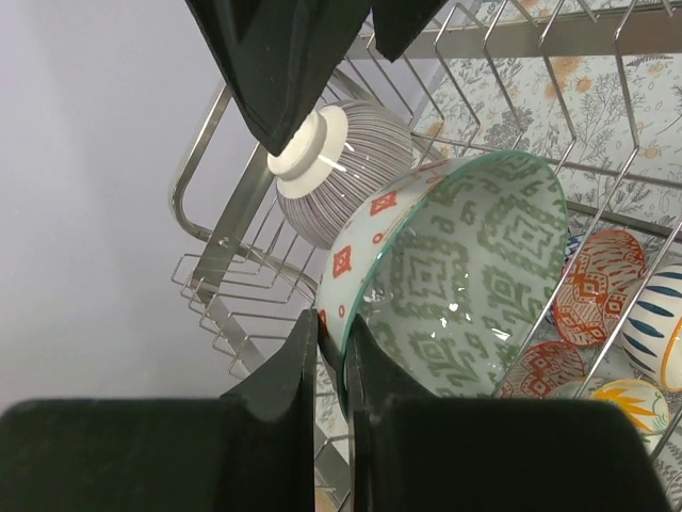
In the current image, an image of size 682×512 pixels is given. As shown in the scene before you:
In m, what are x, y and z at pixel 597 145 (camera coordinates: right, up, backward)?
(0.329, 0.151, -0.531)

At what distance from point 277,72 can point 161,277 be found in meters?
0.629

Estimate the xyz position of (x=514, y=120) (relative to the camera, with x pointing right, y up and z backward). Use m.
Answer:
(0.262, 0.218, -0.632)

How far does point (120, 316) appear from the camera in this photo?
64.4cm

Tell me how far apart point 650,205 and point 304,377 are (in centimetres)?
53.3

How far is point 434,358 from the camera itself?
18.0 cm

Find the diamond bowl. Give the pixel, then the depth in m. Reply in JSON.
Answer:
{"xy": [458, 277], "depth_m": 0.180}

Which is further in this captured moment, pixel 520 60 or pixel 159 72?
pixel 520 60

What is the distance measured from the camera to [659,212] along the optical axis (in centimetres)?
45.9

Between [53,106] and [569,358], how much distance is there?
0.653 metres

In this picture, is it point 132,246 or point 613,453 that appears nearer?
point 613,453

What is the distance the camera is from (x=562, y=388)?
40.7 centimetres

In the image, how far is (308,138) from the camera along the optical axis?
0.263 meters

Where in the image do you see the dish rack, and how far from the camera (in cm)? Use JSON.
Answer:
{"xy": [236, 223], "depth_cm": 38.9}

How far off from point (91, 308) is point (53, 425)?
2.249ft

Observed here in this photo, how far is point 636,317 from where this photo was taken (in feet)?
1.095

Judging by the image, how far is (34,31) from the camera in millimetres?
470

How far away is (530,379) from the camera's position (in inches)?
16.05

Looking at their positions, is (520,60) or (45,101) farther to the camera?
(520,60)

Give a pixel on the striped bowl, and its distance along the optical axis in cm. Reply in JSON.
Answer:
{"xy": [362, 171], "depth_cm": 26.1}
